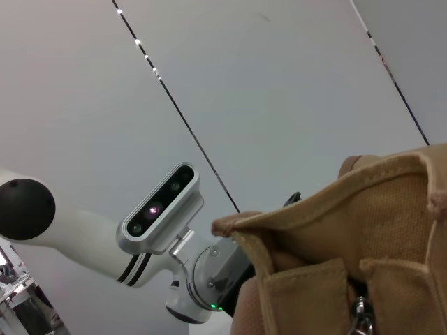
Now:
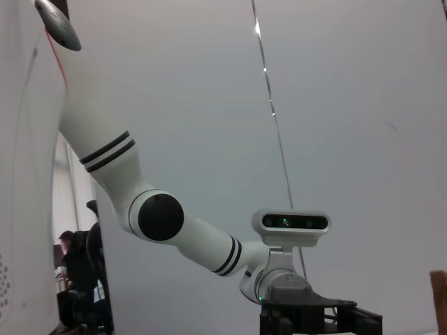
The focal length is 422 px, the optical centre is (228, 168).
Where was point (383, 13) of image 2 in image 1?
out of view
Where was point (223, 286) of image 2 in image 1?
hidden
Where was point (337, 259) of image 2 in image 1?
[254, 172]
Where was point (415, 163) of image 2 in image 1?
[297, 49]
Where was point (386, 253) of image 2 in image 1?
[297, 148]
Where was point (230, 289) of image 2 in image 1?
hidden
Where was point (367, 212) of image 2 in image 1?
[267, 115]
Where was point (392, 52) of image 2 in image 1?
out of view
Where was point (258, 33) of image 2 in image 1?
out of view
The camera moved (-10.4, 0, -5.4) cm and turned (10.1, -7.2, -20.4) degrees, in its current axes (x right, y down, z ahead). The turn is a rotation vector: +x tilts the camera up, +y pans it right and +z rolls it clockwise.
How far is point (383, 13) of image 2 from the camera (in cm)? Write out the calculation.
Same point in image 1: out of view, so can't triangulate
Estimated depth ≈ 93.7 cm
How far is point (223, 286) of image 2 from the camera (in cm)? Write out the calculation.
Same point in image 1: hidden, so can't triangulate
Estimated depth ≈ 87.5 cm
